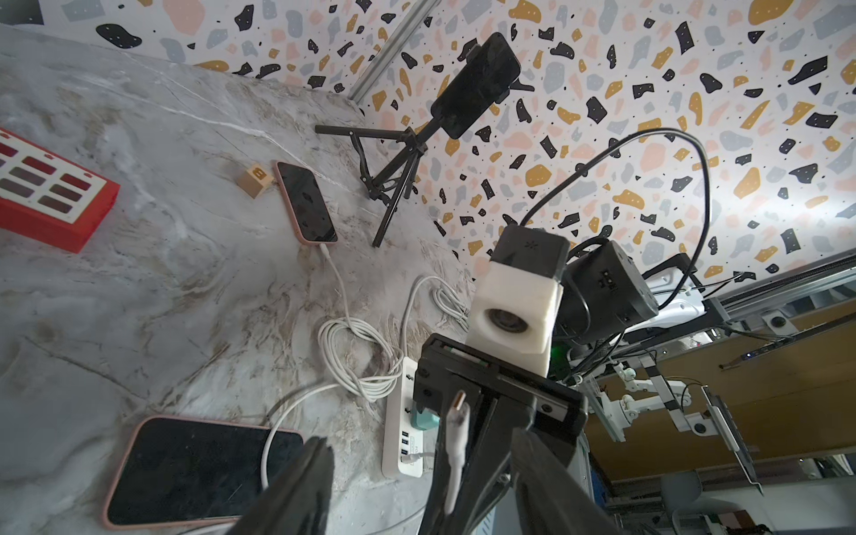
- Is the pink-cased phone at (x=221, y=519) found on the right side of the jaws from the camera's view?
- nope
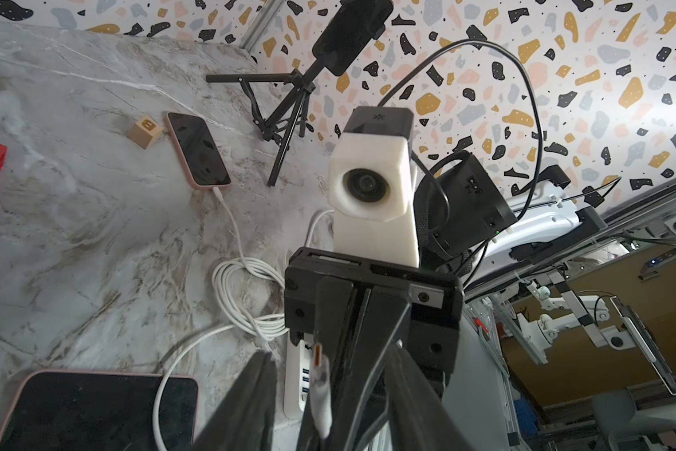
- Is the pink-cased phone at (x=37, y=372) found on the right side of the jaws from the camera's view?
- nope
